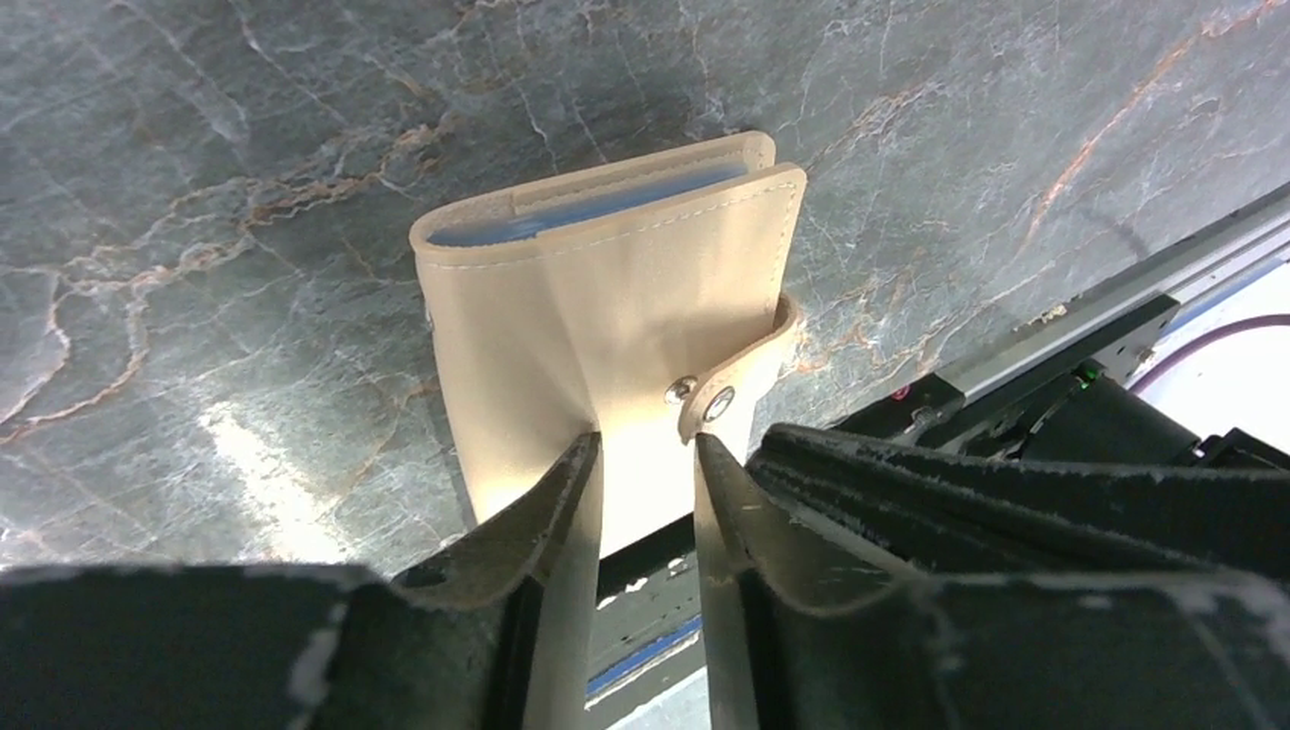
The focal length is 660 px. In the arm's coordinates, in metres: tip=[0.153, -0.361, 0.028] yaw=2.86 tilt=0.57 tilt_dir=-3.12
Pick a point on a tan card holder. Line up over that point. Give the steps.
Tan card holder: at (610, 312)
Spot straight below the gripper: (633, 432)
Error right in the image ≈ -0.005 m
Error up in the image ≈ 0.037 m
Image right, in the arm's axes = (cos(yaw), sin(yaw)) = (cos(2.86), sin(2.86)) = (-0.961, 0.278)
Image up, in the arm's axes = (-sin(yaw), cos(yaw)) = (-0.278, -0.961)
Move = error right × image right + error up × image up = -0.005 × (-0.961, 0.278) + 0.037 × (-0.278, -0.961) = (-0.005, -0.037) m
New position = tip + move = (0.153, -0.361) + (-0.005, -0.037) = (0.148, -0.398) m
Length of the move = √((-0.005)² + (-0.037)²) = 0.037 m
Lined up before moving (within 0.02 m)? 0.037 ≥ 0.02, so no
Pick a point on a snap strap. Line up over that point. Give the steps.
Snap strap: at (741, 379)
Spot straight below the gripper: (633, 432)
Error right in the image ≈ 0.024 m
Error up in the image ≈ 0.010 m
Image right, in the arm's axes = (cos(yaw), sin(yaw)) = (cos(2.86), sin(2.86)) = (-0.961, 0.278)
Image up, in the arm's axes = (-sin(yaw), cos(yaw)) = (-0.278, -0.961)
Move = error right × image right + error up × image up = 0.024 × (-0.961, 0.278) + 0.010 × (-0.278, -0.961) = (-0.026, -0.003) m
New position = tip + move = (0.153, -0.361) + (-0.026, -0.003) = (0.127, -0.364) m
Length of the move = √((-0.026)² + (-0.003)²) = 0.026 m
Lined up before moving (within 0.02 m)? 0.026 ≥ 0.02, so no
